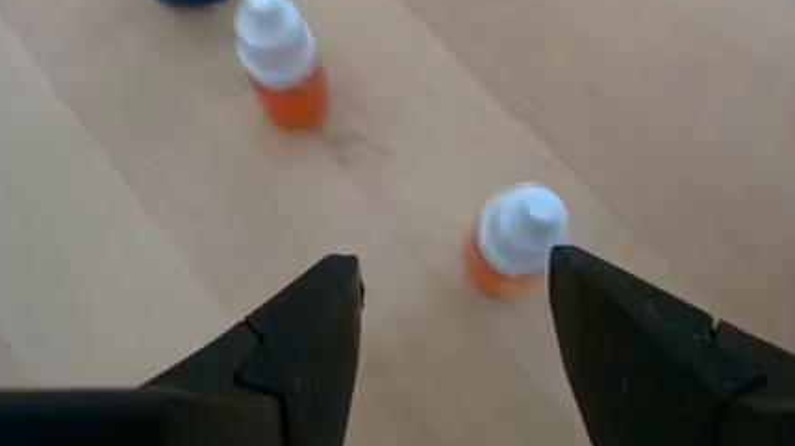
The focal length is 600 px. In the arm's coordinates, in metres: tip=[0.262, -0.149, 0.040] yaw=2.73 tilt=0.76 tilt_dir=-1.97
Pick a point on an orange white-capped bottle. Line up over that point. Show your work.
Orange white-capped bottle: pixel (508, 241)
Spot straight below the gripper: (442, 310)
Error right in the image ≈ 0.012 m
Error up in the image ≈ 0.008 m
Image right, in the arm's axes = (cos(yaw), sin(yaw)) = (cos(2.73), sin(2.73)) = (-0.916, 0.400)
Image up, in the arm's axes = (-sin(yaw), cos(yaw)) = (-0.400, -0.916)
Move = error right * image right + error up * image up = 0.012 * (-0.916, 0.400) + 0.008 * (-0.400, -0.916) = (-0.014, -0.003) m
Goal = tip + move = (0.262, -0.149) + (-0.014, -0.003) = (0.248, -0.152) m
Length of the move = sqrt((-0.014)^2 + (-0.003)^2) = 0.014 m
Already lined up (within 0.02 m)? 0.014 < 0.02, so yes
